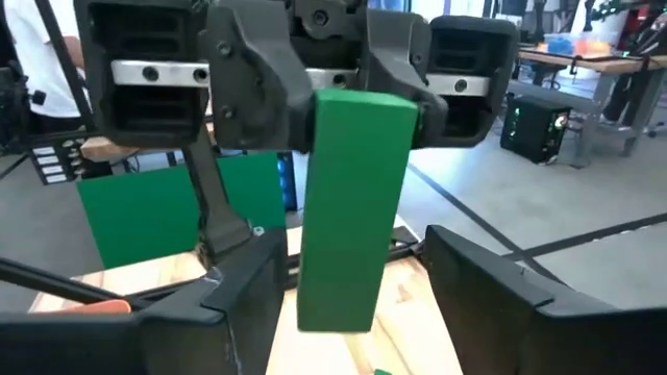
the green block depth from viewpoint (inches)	4
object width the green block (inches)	1
